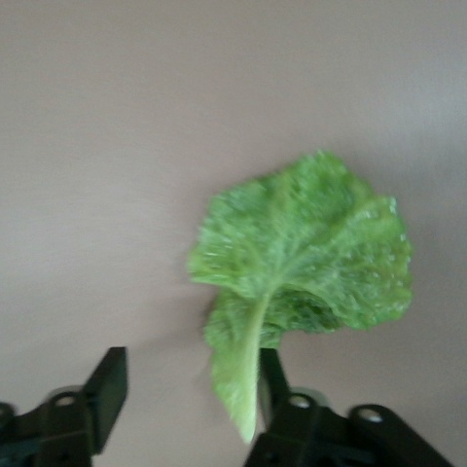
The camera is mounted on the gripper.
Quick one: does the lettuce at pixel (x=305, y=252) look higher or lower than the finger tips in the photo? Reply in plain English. In the photo, the lettuce at pixel (x=305, y=252) appears higher than the finger tips.
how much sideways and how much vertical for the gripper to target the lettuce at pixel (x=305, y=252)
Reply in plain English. To line the gripper up with the lettuce at pixel (x=305, y=252), it should move 64 mm to the right and 48 mm up.
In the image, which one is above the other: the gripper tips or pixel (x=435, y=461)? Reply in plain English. The gripper tips appear above pixel (x=435, y=461) in the image.
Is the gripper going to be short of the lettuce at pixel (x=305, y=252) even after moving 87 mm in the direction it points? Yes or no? no
